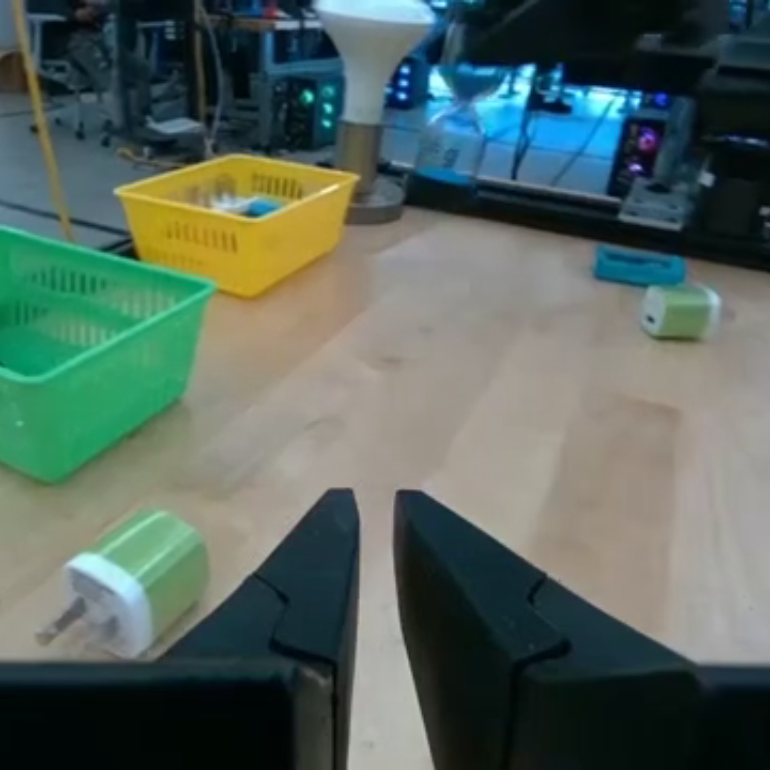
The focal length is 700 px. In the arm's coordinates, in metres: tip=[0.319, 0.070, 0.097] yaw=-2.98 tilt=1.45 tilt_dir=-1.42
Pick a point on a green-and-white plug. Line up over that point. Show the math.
Green-and-white plug: pixel (127, 578)
Going straight down, the gripper lands: below the picture
Gap right in the picture ≈ -0.056 m
Gap up in the picture ≈ 0.060 m
Picture right, in the arm's axes = (cos(yaw), sin(yaw)) = (cos(-2.98), sin(-2.98)) = (-0.987, -0.161)
Picture up, in the arm's axes = (-sin(yaw), cos(yaw)) = (0.161, -0.987)
Move = gap right × picture right + gap up × picture up = -0.056 × (-0.987, -0.161) + 0.060 × (0.161, -0.987) = (0.065, -0.050) m
Goal = tip + move = (0.319, 0.070) + (0.065, -0.050) = (0.384, 0.020) m
Length of the move = √(0.065² + (-0.050)²) = 0.082 m
Lined up already (within 0.02 m)? 0.082 ≥ 0.02, so no
